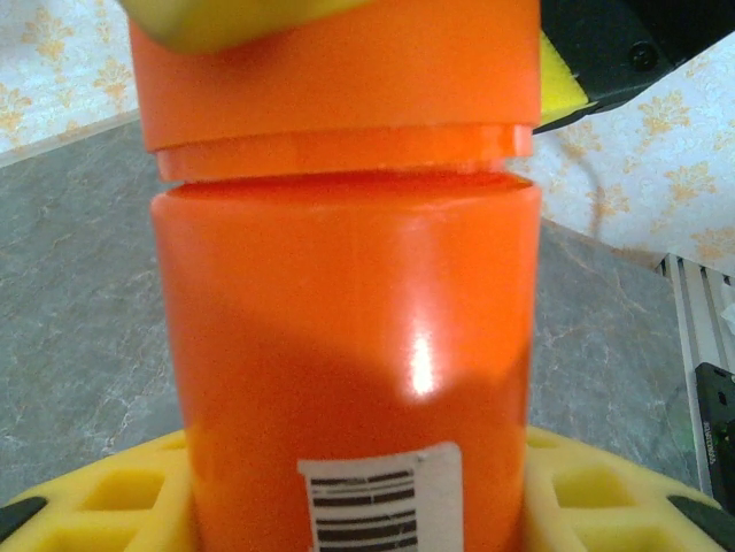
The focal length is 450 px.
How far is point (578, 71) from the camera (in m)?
0.095
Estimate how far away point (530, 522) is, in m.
0.062
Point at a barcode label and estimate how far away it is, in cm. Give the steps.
Pixel: (399, 500)
Edge pixels: (309, 502), (462, 497)
Size in pixels = sqrt((462 - 309)**2 + (502 - 497)**2) = 153 px
Physical size ~ 1.9 cm
Distance from the camera = focal length * physical size / size in pixels = 450 * 1.9 / 153 = 5.6 cm
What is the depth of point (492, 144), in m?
0.053
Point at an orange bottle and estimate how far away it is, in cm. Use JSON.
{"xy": [348, 236], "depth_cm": 4.6}
